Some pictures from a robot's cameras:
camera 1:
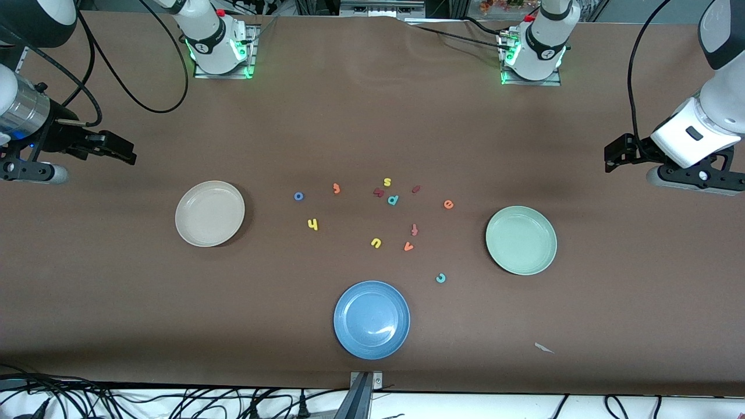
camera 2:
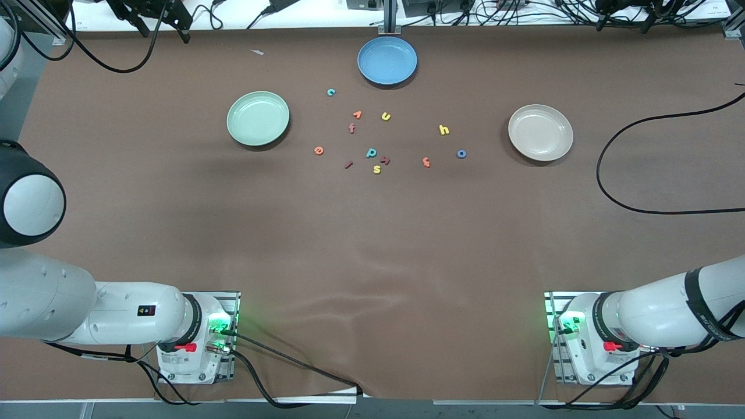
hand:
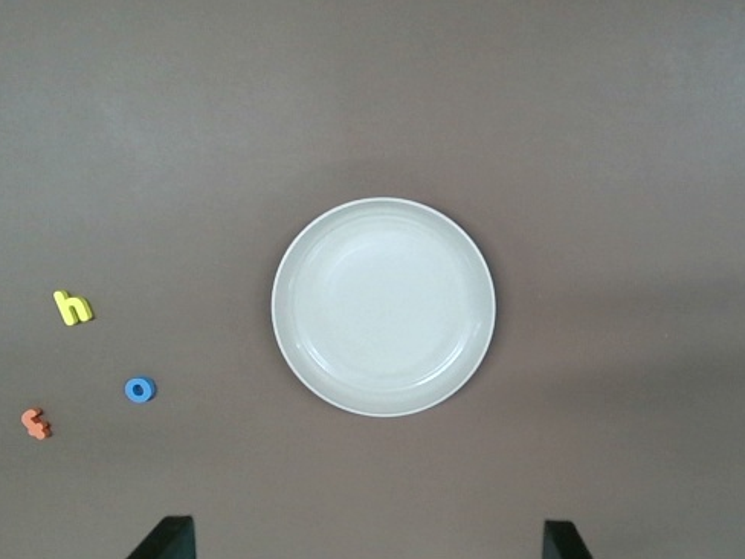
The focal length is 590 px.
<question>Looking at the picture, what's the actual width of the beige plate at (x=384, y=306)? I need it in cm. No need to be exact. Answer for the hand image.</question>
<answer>20 cm.</answer>
